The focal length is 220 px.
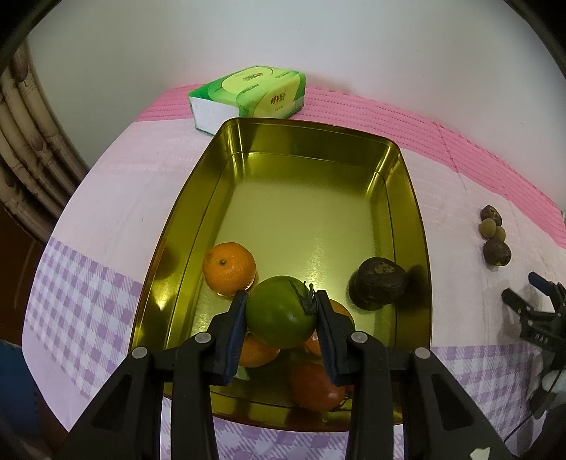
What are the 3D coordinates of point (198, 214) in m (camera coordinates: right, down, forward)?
(-0.070, -0.022, 0.175)

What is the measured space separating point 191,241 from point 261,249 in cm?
5.9

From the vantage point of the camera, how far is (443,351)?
133mm

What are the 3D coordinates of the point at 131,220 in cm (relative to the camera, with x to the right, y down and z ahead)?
(-16.0, -2.2, 19.2)

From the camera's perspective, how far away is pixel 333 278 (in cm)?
16.6

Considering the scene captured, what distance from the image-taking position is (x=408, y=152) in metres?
0.248

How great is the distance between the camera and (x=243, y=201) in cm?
19.9

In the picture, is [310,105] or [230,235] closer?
[230,235]

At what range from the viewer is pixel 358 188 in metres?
0.209

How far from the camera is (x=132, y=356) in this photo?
0.058 metres

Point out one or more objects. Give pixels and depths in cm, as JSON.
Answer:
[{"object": "green tissue pack", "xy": [253, 94], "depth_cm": 19.8}, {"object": "green tomato", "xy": [279, 313], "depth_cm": 9.2}, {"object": "dark avocado-like fruit", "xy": [379, 287], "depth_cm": 13.7}, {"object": "red fruit", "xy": [313, 387], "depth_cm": 10.7}, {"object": "gold tin tray", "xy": [311, 142], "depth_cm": 20.7}]

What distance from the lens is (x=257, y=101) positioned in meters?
0.204

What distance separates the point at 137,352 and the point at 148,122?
0.380m

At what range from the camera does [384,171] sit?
0.686ft

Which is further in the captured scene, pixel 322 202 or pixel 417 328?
pixel 322 202

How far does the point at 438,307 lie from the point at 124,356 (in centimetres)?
27.7

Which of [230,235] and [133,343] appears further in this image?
[230,235]

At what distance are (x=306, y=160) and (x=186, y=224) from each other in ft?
0.466
